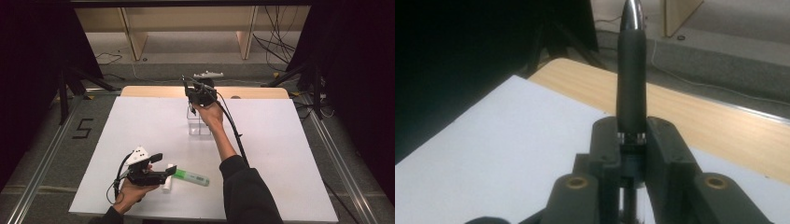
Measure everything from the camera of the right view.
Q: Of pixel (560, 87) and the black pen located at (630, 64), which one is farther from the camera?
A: Farther: pixel (560, 87)
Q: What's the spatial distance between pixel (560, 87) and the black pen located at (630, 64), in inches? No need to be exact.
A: Around 15 inches.
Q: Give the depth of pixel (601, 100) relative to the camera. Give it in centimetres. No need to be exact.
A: Approximately 42 centimetres.
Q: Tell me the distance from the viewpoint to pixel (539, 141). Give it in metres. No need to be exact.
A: Approximately 0.35 metres.
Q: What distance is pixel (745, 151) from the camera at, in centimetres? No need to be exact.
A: Around 30 centimetres.
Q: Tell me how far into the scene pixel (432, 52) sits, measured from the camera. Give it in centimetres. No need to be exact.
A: Maybe 90 centimetres.
